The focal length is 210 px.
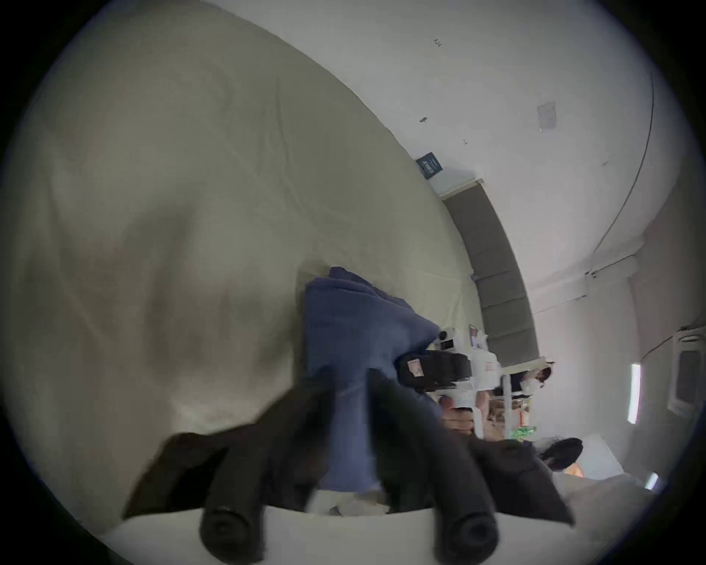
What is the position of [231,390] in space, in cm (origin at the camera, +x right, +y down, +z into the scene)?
(-7.5, 6.6, 10.3)

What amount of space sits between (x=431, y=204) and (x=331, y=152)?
681mm

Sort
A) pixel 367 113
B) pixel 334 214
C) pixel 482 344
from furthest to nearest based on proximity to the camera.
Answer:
pixel 482 344 > pixel 367 113 > pixel 334 214

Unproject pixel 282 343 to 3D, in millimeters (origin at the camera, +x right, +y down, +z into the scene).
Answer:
(-52, 44, 144)

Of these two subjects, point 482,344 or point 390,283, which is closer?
point 390,283

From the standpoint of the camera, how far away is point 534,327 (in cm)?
76.8

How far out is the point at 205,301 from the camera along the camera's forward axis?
10.7 centimetres

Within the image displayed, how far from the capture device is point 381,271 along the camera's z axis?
28.8 centimetres

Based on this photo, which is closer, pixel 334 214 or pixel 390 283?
pixel 334 214

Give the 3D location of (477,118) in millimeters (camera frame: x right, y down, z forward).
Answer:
(667, -890, 759)

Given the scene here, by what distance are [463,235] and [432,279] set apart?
83.9 cm

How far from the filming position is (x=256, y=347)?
127mm

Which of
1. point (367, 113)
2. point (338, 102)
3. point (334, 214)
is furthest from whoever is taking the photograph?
point (367, 113)

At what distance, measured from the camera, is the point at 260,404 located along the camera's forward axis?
0.115 meters

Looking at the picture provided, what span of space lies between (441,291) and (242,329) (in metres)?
0.494

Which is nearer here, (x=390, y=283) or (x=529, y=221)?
(x=390, y=283)

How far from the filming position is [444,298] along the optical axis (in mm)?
519

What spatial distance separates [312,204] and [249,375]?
0.574 feet

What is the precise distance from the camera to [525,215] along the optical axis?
1.537 meters

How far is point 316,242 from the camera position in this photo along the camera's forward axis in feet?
0.660

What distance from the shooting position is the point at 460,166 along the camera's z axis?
3.584 feet

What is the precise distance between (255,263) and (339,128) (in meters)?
0.355

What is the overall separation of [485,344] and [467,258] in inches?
18.35
